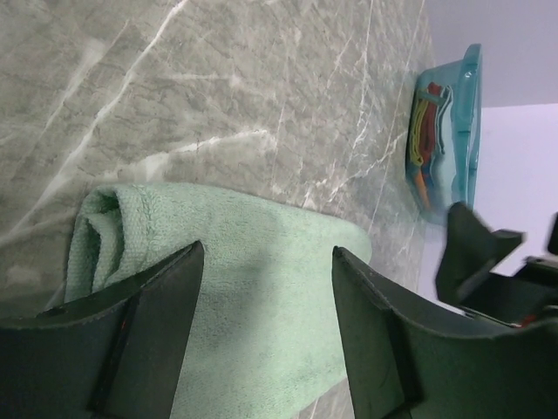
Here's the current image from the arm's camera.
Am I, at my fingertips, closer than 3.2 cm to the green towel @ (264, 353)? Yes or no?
no
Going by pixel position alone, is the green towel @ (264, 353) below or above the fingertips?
below
